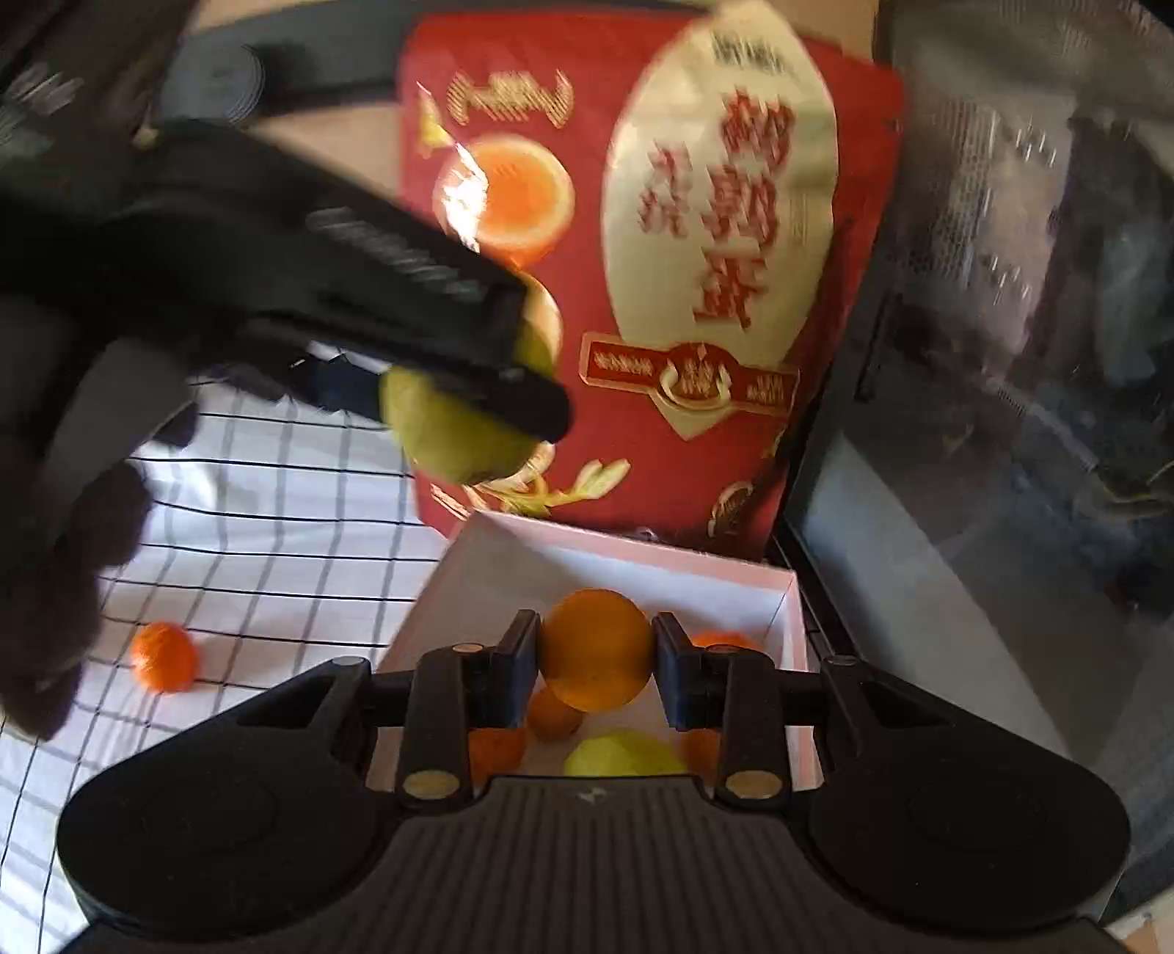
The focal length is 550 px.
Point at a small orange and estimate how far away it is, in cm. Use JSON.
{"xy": [596, 649], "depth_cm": 12.1}
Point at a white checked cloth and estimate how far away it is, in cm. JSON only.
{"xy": [279, 557], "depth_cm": 35.8}
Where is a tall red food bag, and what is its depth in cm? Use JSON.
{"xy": [660, 293], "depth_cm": 26.1}
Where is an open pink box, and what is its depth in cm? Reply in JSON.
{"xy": [789, 624], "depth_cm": 28.6}
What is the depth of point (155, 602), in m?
0.300
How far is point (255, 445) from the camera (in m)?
0.355
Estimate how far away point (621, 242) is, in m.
0.251
